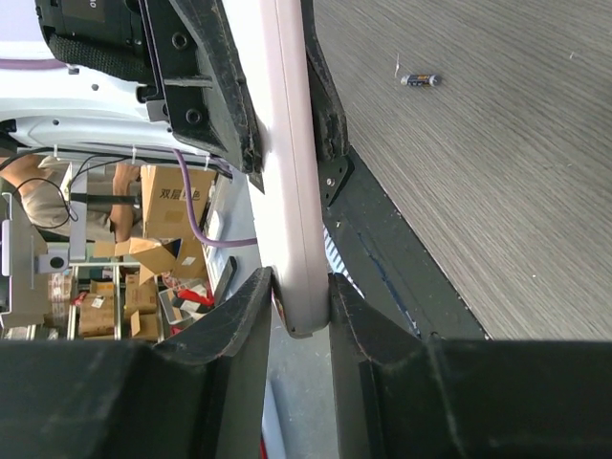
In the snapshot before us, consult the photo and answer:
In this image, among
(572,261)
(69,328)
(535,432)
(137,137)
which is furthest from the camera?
(69,328)

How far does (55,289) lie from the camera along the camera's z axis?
291.7cm

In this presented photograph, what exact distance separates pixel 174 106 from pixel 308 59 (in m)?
0.072

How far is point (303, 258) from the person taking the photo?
0.117m

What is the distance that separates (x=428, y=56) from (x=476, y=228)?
0.534ft

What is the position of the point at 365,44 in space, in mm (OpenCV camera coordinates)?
(66, -208, 418)

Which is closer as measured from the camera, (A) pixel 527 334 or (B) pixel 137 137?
(A) pixel 527 334

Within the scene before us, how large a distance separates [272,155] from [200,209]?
0.909 m

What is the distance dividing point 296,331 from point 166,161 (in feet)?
2.235

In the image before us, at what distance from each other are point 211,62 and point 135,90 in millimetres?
250

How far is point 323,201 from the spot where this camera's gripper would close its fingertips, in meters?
0.328

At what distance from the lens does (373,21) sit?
407 millimetres

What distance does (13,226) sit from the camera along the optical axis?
21.62 inches

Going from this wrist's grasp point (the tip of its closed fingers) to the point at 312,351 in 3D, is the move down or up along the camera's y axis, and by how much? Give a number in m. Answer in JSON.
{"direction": "down", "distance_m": 0.145}

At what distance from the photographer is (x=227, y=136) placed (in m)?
0.123

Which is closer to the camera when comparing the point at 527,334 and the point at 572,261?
the point at 572,261

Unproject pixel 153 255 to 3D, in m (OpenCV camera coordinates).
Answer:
(-1.074, 0.184, 2.602)

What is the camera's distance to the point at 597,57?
22.1 cm

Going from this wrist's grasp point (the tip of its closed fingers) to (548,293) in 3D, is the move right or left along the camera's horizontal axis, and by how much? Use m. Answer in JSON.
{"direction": "right", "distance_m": 0.160}

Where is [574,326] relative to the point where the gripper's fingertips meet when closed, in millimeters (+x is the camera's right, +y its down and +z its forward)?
(167, 42, 79)

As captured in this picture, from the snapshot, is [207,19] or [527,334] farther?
[527,334]

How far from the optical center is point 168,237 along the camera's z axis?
3.291 ft

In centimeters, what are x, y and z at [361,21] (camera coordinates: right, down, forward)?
(6.2, -23.7, 42.5)

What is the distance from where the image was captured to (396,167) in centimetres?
37.0

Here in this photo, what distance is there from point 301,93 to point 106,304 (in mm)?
3383

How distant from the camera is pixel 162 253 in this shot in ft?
8.601

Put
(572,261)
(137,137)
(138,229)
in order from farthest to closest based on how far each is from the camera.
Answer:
(138,229), (137,137), (572,261)
